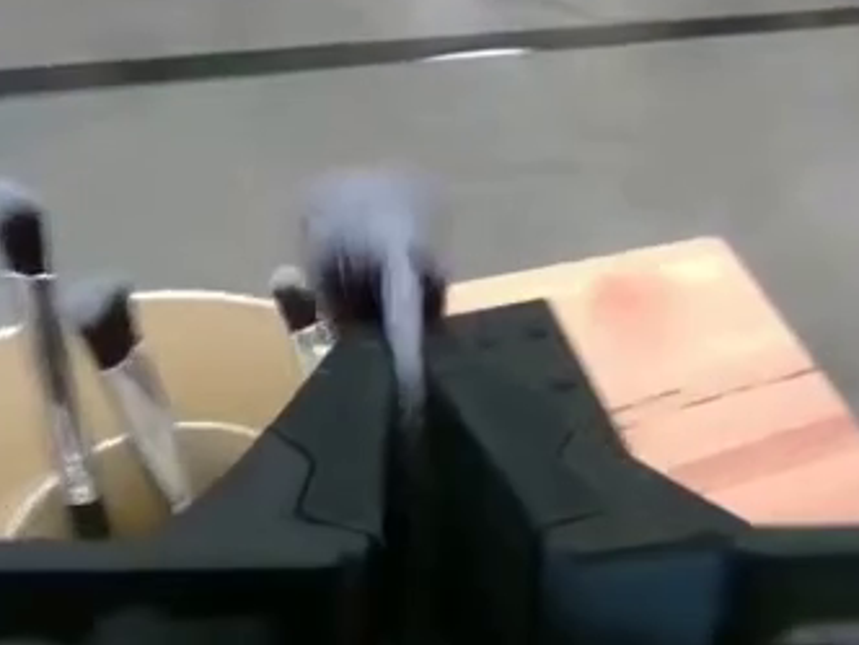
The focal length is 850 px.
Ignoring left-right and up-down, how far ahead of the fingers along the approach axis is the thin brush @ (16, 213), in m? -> The forward offset of the thin brush @ (16, 213) from the gripper's fingertips along the gripper's pointing direction is 0.010 metres.
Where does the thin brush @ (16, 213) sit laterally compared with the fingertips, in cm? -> To line the gripper up with the thin brush @ (16, 213), it needs to move 5.3 centimetres left.
